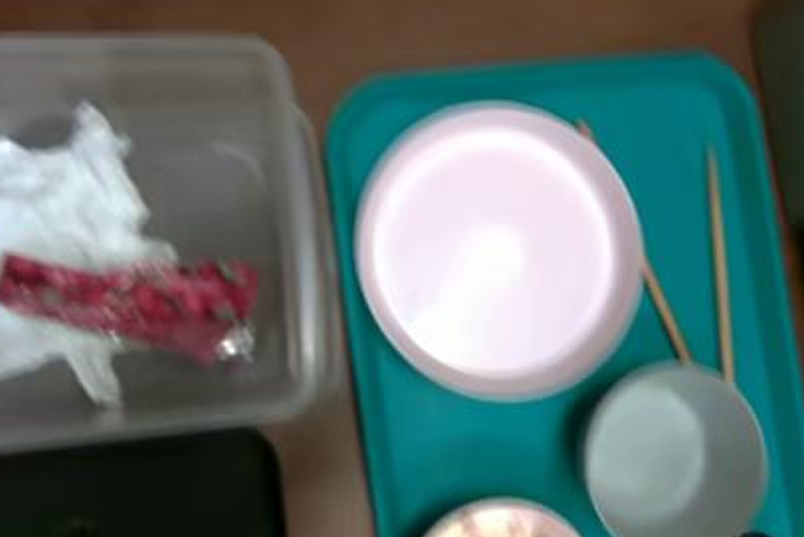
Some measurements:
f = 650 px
Of the red wrapper at pixel column 175, row 306 and the white cup at pixel column 674, row 448, the more distant from the viewpoint is the white cup.
The width across the pale pink-white plate at pixel column 498, row 238 works out to 7 inches.
The z-distance from the camera to the pale pink-white plate at pixel column 498, row 238 is 17 inches.
